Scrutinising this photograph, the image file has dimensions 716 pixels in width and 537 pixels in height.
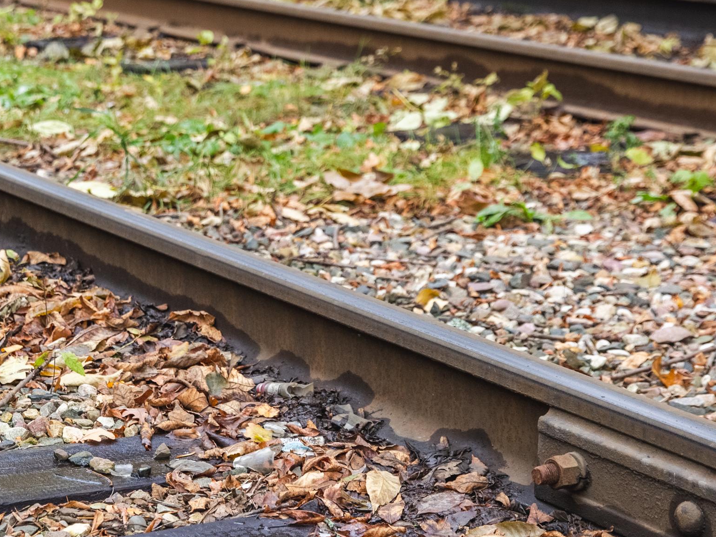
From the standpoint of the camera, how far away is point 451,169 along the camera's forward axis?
5.95 metres

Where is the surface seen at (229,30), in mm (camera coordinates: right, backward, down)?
(-811, -8807, -1500)

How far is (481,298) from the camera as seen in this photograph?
466 centimetres

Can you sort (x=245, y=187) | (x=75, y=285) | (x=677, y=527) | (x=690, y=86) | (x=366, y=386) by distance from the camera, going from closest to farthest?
(x=677, y=527) < (x=366, y=386) < (x=75, y=285) < (x=245, y=187) < (x=690, y=86)

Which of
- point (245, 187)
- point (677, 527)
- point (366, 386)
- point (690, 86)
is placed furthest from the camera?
point (690, 86)

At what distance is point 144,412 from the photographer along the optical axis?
3512mm

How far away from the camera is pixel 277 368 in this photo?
12.7 feet

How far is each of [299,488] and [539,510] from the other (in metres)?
0.54

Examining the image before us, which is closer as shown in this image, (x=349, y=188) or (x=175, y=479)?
(x=175, y=479)

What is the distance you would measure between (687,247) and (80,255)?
2.27 metres

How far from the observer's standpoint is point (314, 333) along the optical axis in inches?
149

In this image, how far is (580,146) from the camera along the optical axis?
6670mm

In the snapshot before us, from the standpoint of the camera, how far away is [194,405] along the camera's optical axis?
3.61m

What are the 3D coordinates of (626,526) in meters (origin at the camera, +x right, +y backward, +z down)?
(0.57, -3.02, 0.55)

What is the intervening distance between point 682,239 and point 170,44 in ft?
14.2

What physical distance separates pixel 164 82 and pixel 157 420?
13.6ft

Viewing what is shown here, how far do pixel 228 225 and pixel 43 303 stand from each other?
1.21 metres

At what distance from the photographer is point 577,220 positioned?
5543 mm

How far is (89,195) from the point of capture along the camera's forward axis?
4629 millimetres

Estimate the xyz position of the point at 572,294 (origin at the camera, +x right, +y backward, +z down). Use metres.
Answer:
(0.72, -4.74, 0.09)

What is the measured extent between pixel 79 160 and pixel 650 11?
14.5ft

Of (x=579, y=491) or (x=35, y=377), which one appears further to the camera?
(x=35, y=377)

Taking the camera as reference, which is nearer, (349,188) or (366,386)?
(366,386)
